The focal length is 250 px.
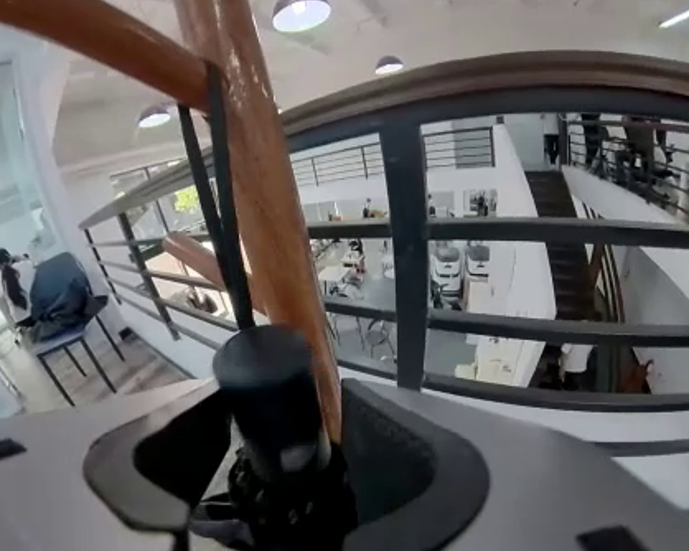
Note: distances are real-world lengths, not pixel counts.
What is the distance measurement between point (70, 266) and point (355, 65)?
5.918 meters

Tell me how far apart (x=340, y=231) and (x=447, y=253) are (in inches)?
211.98

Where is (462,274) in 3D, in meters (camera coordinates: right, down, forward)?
(2.508, 0.001, 5.285)

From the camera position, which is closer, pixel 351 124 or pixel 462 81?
pixel 462 81

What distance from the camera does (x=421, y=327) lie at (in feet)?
1.614

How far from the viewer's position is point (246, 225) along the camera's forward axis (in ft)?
0.346

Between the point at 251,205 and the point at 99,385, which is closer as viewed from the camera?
the point at 251,205

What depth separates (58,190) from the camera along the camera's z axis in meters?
0.917

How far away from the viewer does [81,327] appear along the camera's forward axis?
85.5 centimetres

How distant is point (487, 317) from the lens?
0.449 metres

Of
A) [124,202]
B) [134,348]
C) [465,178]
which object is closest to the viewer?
[124,202]

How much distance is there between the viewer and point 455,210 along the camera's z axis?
5.518m

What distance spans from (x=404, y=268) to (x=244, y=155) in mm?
387

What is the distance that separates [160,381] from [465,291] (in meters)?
5.397

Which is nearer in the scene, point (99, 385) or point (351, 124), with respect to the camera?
point (351, 124)

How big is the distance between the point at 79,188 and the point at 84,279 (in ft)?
12.239

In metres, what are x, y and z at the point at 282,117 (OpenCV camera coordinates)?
(-0.099, -0.281, 0.384)

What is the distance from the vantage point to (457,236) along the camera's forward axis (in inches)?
15.45

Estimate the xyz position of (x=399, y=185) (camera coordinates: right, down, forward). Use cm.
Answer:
(9.0, -14.0, 38.5)

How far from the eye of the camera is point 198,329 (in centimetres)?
119.8

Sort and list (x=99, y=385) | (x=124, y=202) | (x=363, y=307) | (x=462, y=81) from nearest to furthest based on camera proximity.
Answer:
(x=462, y=81) < (x=363, y=307) < (x=124, y=202) < (x=99, y=385)

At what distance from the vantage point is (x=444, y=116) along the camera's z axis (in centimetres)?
30.3

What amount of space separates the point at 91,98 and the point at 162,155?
1894 mm
